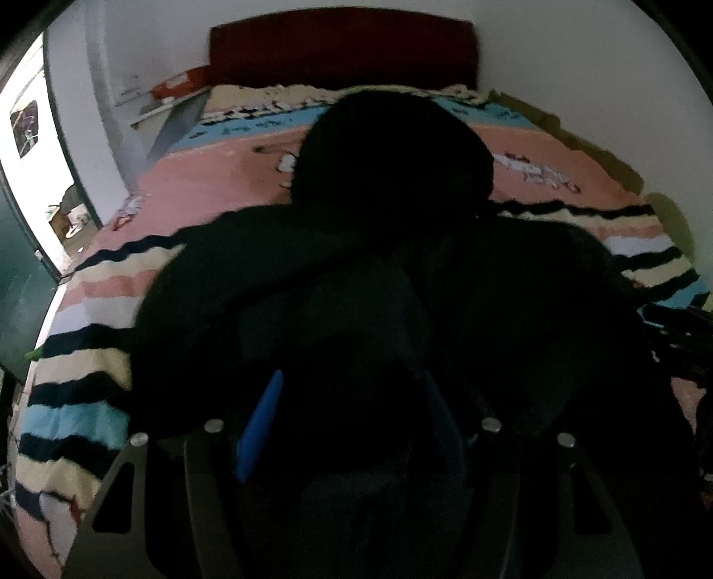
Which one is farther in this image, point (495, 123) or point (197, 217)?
point (495, 123)

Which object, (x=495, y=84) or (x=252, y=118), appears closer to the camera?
(x=252, y=118)

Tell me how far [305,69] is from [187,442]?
1.511m

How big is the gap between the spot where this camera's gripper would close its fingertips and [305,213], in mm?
183

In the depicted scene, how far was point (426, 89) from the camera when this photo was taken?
1.125 m

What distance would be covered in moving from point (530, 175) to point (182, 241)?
2.379 ft

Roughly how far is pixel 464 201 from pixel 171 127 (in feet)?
4.374

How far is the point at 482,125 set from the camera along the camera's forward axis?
767 millimetres

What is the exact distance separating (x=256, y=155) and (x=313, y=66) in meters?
0.933

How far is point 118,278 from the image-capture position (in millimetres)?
280

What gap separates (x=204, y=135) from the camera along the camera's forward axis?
0.763m

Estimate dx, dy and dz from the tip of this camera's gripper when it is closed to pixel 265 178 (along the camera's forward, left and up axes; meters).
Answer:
(0.318, 0.159, 0.257)

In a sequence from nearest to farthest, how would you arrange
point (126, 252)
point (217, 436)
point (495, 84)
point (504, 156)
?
point (217, 436) → point (126, 252) → point (504, 156) → point (495, 84)

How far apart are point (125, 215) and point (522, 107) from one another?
1.536 m

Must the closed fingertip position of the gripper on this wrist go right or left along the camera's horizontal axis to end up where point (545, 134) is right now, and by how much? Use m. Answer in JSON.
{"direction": "right", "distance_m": 0.761}

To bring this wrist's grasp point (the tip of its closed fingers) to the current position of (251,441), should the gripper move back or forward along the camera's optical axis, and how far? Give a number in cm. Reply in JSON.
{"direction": "back", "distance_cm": 6.0}

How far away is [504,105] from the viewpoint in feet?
3.173

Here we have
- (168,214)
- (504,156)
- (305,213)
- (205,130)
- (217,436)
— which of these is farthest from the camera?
(205,130)

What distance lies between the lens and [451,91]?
3.461 ft

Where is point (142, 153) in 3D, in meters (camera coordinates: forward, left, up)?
(0.841, 0.966, 0.670)

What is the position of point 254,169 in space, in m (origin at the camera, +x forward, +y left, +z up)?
(0.480, 0.197, 0.261)

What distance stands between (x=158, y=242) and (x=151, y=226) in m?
0.084

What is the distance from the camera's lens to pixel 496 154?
58.8 centimetres

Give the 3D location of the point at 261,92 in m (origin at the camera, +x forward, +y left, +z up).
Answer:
(0.982, 0.438, 0.997)

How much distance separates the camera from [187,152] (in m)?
0.658

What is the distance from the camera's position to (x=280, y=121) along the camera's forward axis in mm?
775

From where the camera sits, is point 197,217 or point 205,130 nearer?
point 197,217
